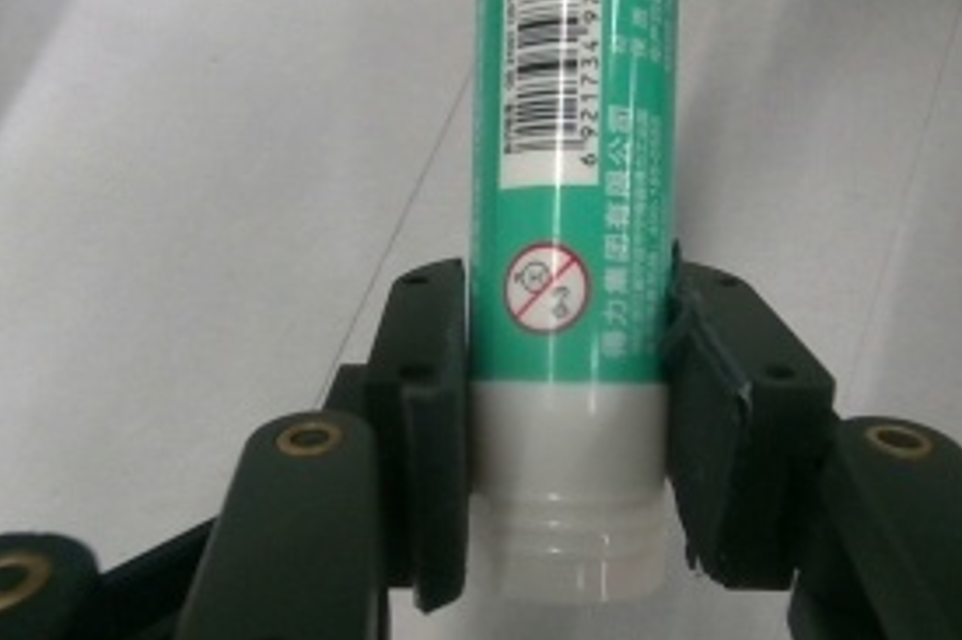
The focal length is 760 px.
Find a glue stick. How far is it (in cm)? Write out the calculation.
Pixel: (575, 92)
Endpoints: (475, 287), (667, 291)
Apparent span = sqrt((667 - 475)^2 + (291 - 287)^2) = 192 px
Actual span ≈ 2.0 cm
Depth = focal length * actual span / apparent span = 760 * 2.0 / 192 = 7.9 cm
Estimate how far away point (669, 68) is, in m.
0.08
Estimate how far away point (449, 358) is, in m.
0.07
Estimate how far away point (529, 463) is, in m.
0.08
